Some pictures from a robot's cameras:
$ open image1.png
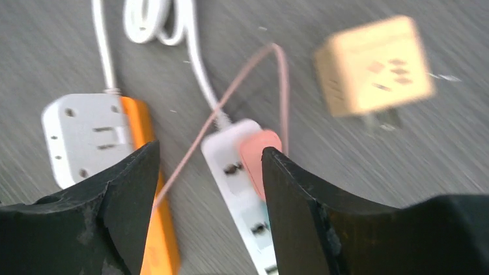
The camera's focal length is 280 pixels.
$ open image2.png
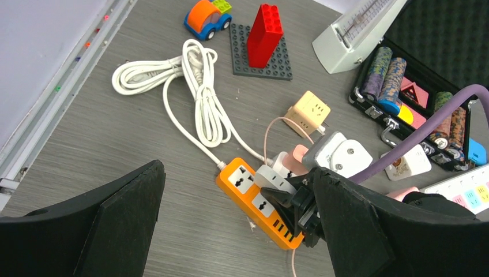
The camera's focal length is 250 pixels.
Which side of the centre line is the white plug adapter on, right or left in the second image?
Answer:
right
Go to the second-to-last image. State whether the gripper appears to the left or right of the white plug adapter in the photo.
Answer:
right
